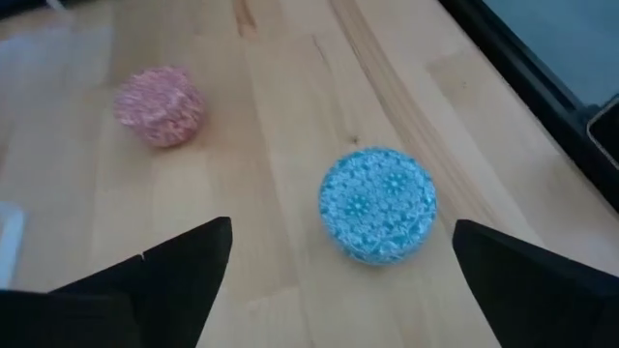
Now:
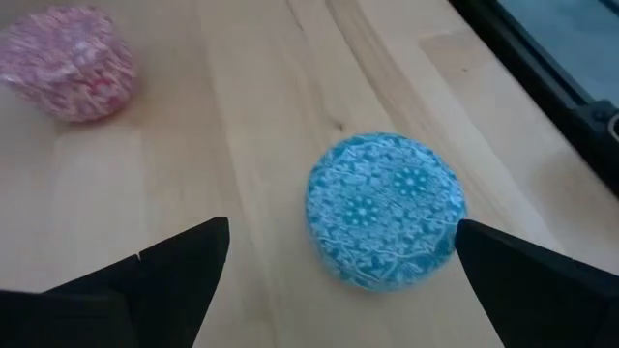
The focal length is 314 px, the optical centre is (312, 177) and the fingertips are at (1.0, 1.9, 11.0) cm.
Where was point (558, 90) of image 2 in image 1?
[551, 99]
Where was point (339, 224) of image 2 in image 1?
[341, 215]
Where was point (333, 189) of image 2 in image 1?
[337, 190]
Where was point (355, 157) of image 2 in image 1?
[354, 166]
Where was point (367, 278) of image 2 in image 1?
[360, 253]
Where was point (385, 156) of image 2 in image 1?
[377, 165]
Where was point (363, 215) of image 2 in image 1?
[358, 208]
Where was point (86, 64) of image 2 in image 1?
[171, 107]
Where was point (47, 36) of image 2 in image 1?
[147, 90]
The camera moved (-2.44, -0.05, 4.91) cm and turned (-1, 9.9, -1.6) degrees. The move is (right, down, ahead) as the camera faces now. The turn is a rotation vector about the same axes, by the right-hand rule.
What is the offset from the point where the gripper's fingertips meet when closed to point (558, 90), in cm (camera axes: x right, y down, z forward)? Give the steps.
Same point in image 1: (551, 99)
Lens distortion: small
With the camera's turn undone = (551, 99) rotated by (1, -9.9, 1.6) degrees = (477, 107)
Disparity in x = 477 - 558 = -81 px
Pixels from centre = 477 - 312 = 165 px
Depth = (focal length × move right - pixels from centre × move ahead) / disparity = (314 × (-2.44) - 165 × 4.91) / (-81) = (-766.16 - 810.15) / (-81) = -1576.31 / (-81) = 19.5 cm
Right of the camera ≈ 15.5 cm
Down from the camera ≈ -5.5 cm
Offset = (right, down, depth) - fingertips = (15.5, -5.5, 19.5) - (1.0, 1.9, 11.0) = (14.5, -7.4, 8.5) cm
Between the fingers? no
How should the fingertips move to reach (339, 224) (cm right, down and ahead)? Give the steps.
Same point in image 1: (341, 215)
Lens distortion: small
With the camera's turn undone = (341, 215) rotated by (1, -9.9, 1.6) degrees = (286, 209)
Disparity in x = 286 - 339 = -53 px
Pixels from centre = 286 - 312 = -26 px
Depth = (focal length × move right - pixels from centre × move ahead) / disparity = (314 × (-2.44) - (-26) × 4.91) / (-53) = (-766.16 - (-127.66)) / (-53) = -638.5 / (-53) = 12.0 cm
Right of the camera = (x - centre x) × depth / focal length = (339 - 312) × 12.0 / 314 = 1.0 cm
Down from the camera = (y - centre y) × depth / focal length = (224 - 177) × 12.0 / 314 = 1.8 cm
Offset = (right, down, depth) - fingertips = (1.0, 1.8, 12.0) - (1.0, 1.9, 11.0) = (0.0, -0.1, 1.0) cm
Between the fingers? maybe
